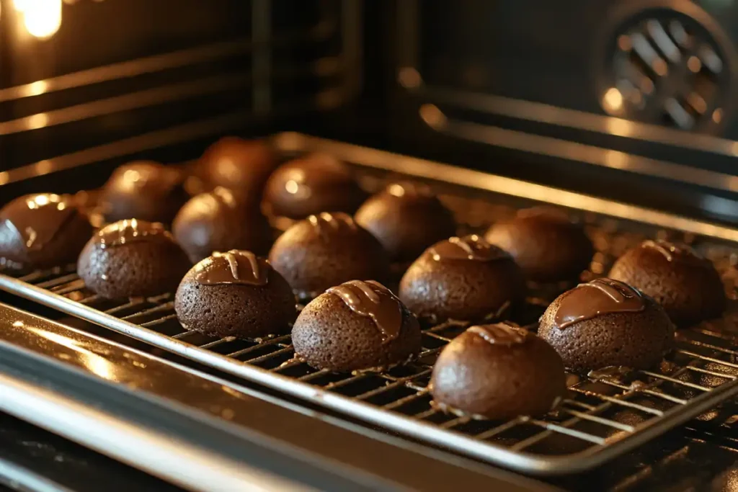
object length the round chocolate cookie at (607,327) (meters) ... 0.05
